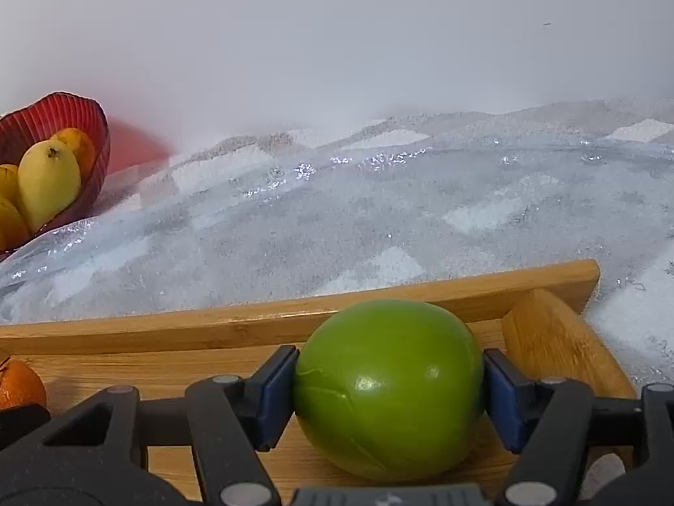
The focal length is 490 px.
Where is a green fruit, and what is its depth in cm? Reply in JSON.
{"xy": [387, 380], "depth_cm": 11.2}
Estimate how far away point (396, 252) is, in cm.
27.5
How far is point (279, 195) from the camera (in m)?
0.363
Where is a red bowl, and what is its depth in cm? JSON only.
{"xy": [41, 120], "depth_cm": 46.8}
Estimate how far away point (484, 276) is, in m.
0.202
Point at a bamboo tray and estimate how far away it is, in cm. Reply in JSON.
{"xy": [521, 312], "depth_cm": 19.1}
